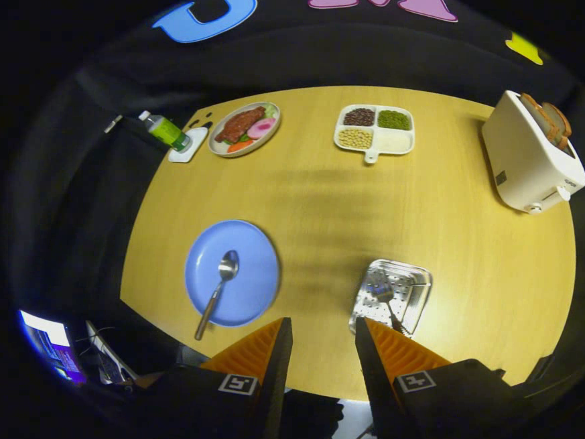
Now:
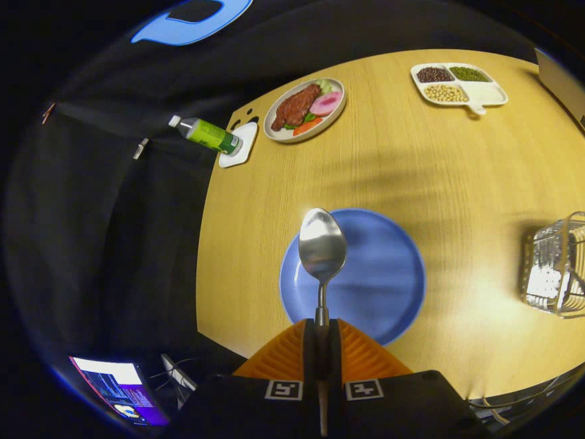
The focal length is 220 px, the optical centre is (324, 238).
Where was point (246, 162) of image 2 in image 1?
[188, 162]
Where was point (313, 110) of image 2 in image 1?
[249, 132]
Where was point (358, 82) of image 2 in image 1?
[297, 113]
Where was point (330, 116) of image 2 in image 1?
[258, 141]
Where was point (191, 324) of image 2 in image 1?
[115, 293]
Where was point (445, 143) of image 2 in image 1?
[331, 184]
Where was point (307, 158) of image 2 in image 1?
[230, 173]
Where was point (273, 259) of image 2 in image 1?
[184, 249]
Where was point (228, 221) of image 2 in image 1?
[161, 211]
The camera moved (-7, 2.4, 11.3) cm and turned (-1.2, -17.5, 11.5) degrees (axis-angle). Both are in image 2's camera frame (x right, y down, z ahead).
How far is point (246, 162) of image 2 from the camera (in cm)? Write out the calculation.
Match in image 1: (188, 162)
Lens distortion: too large to triangulate
Depth ≈ 49.6 cm
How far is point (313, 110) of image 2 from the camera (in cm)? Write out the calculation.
Match in image 1: (249, 132)
Lens distortion: too large to triangulate
Depth ≈ 38.4 cm
